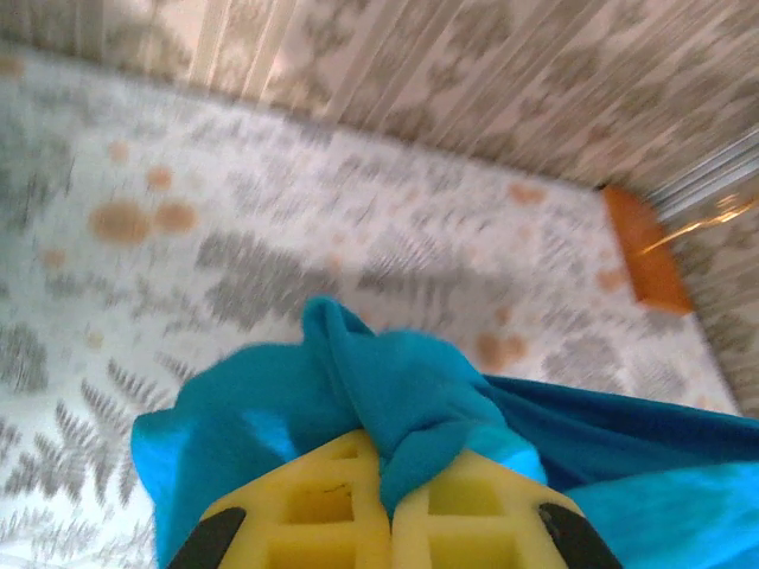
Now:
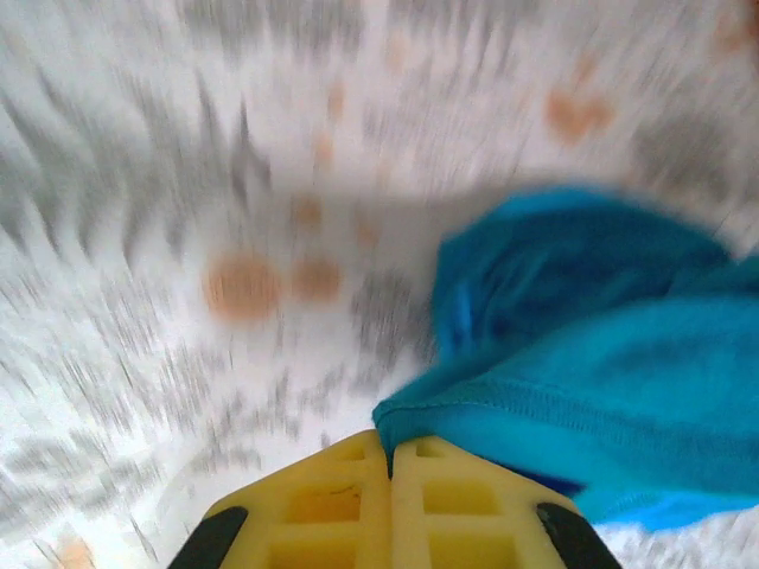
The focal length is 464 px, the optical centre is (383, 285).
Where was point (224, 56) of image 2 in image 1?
[240, 332]
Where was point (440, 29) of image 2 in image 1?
[396, 296]
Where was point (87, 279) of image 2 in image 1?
[123, 525]
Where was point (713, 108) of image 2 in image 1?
[603, 335]
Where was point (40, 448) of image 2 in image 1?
out of view
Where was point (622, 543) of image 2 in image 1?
out of view
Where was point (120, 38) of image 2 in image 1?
[168, 326]
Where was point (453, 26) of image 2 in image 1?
[406, 293]
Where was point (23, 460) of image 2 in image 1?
out of view
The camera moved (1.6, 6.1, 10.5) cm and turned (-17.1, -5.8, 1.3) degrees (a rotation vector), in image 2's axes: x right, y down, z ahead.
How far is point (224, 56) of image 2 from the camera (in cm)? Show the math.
In image 1: (240, 332)
Lens distortion: small
With the camera's turn undone = (240, 332) rotated by (17.1, 5.8, -1.3) degrees = (288, 195)
Disparity in y = 195 - 56 = 139 px
Pixels from centre = 195 - 285 = -90 px
Depth = (focal length × move down - pixels from centre × move ahead) / disparity = (464 × 6.1 - (-90) × 10.5) / 139 = (2830.4 - (-945)) / 139 = 3775.4 / 139 = 27.2 cm
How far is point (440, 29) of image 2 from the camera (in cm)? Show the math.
In image 1: (396, 296)
Lens distortion: small
With the camera's turn undone = (396, 296) rotated by (17.1, 5.8, -1.3) degrees = (444, 153)
Disparity in y = 153 - 29 = 124 px
Pixels from centre = 153 - 285 = -132 px
Depth = (focal length × move down - pixels from centre × move ahead) / disparity = (464 × 6.1 - (-132) × 10.5) / 124 = (2830.4 - (-1386)) / 124 = 4216.4 / 124 = 34.0 cm
